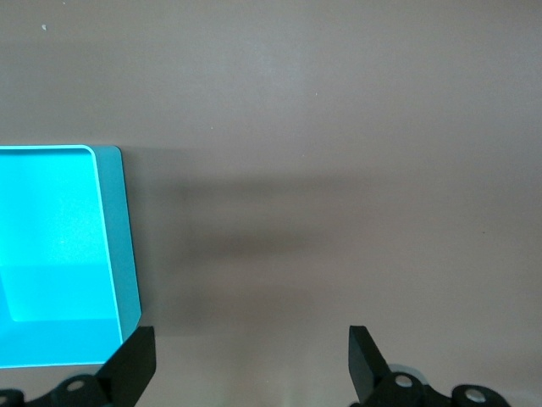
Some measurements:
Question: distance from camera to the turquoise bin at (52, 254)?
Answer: 0.538 m.

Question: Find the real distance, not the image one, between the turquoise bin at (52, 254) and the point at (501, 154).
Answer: 0.751 m.

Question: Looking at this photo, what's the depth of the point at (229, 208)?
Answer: 0.528 m.

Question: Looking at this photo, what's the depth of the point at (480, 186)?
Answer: 0.536 m.

